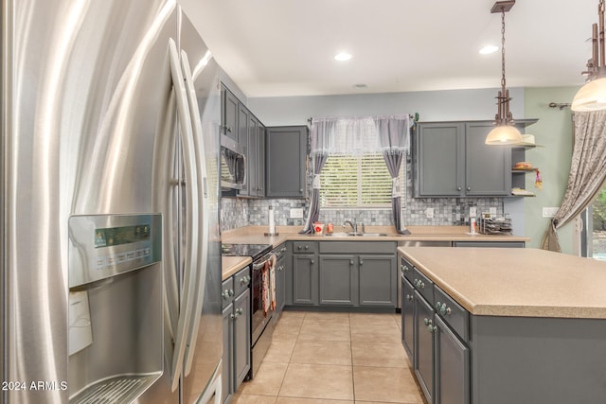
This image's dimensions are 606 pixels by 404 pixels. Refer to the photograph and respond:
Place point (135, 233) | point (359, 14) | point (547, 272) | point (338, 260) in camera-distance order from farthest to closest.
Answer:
point (338, 260)
point (359, 14)
point (547, 272)
point (135, 233)

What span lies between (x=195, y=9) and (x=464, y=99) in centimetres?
357

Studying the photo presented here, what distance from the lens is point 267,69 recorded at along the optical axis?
396cm

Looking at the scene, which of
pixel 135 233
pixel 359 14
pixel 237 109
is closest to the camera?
pixel 135 233

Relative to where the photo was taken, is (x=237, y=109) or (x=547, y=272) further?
(x=237, y=109)

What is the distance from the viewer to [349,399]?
234 cm

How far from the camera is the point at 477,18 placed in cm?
288

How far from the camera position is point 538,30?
3094 millimetres

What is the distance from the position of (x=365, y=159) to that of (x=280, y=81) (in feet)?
5.05

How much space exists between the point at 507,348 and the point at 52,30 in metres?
1.64

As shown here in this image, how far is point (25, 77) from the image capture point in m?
0.50

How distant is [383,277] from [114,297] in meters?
3.72

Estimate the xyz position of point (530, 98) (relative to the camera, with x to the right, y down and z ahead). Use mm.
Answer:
(2999, -1359, 4617)

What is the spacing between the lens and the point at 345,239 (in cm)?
418

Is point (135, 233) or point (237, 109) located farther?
point (237, 109)

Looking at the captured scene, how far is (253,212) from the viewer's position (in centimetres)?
491

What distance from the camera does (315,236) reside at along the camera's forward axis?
4375mm

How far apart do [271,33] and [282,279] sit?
255 cm

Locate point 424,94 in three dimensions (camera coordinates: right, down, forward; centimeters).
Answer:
(164, -146, 473)

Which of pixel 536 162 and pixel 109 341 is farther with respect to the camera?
pixel 536 162

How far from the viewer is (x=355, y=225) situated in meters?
4.74

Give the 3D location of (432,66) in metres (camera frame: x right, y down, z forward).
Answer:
(1.44, -1.51, 3.90)

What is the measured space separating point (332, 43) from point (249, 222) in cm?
261
